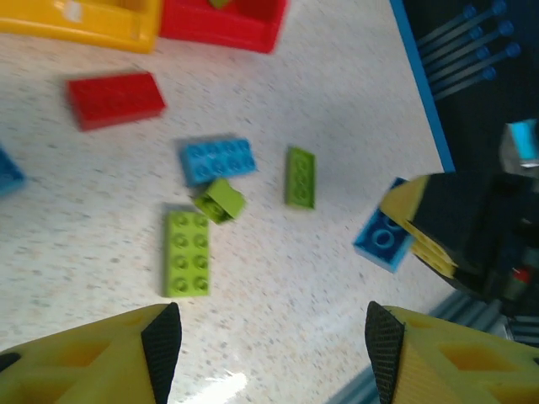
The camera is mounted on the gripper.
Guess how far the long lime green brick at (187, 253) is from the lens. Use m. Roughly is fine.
Around 0.25 m.
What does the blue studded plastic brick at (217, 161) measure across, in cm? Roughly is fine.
Approximately 3 cm.
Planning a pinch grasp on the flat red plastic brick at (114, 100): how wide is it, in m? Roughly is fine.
My estimate is 0.04 m.
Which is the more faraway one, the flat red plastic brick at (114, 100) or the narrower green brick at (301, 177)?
The farther one is the narrower green brick.
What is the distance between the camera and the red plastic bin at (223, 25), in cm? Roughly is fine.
The depth is 29 cm.
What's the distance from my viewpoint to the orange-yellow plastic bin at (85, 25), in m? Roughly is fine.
0.22 m.
